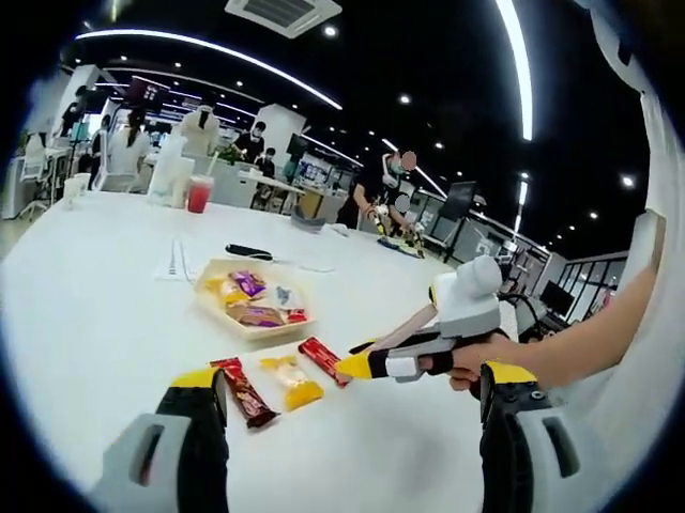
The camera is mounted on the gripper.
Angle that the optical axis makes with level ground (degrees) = 16°
